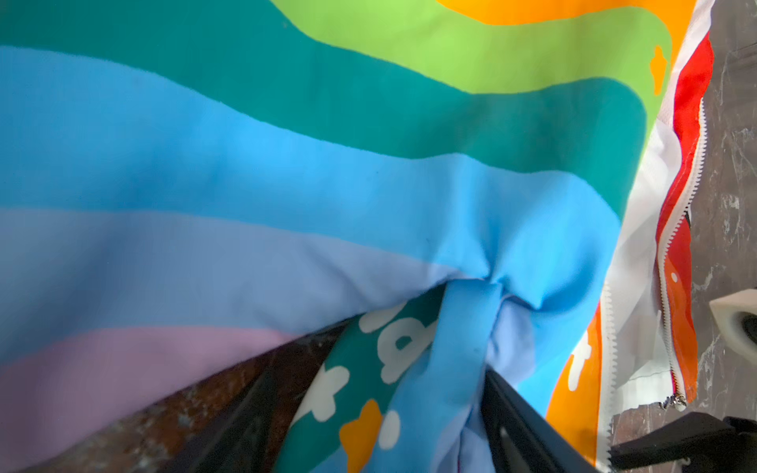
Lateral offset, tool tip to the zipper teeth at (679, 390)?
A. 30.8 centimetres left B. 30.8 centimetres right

B.

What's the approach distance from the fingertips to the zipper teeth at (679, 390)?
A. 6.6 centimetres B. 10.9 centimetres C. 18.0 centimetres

B.

